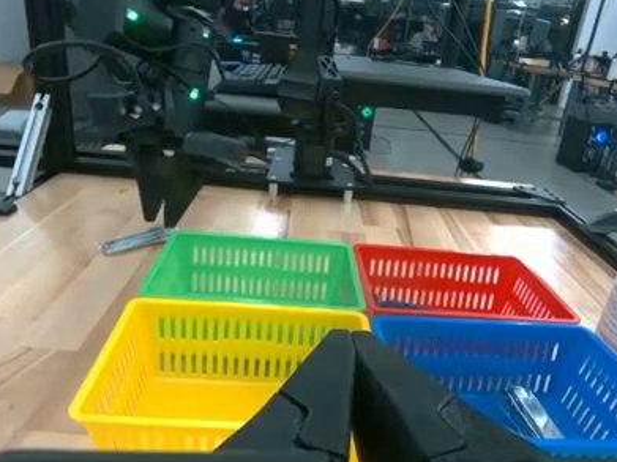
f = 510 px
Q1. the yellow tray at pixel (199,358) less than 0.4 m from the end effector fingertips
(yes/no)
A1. Yes.

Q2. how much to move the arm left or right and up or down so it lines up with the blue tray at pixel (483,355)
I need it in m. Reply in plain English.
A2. Shift it 0.108 m right and 0.126 m down.

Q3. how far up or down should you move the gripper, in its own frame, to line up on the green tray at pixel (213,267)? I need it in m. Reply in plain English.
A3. Go 0.103 m down.

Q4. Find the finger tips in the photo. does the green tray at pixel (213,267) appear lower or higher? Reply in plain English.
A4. The green tray at pixel (213,267) is higher in the photo.

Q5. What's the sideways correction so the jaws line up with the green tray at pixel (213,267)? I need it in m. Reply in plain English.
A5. Just about 0.094 m left.

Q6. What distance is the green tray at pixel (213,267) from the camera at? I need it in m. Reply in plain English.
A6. It's 0.440 m away.

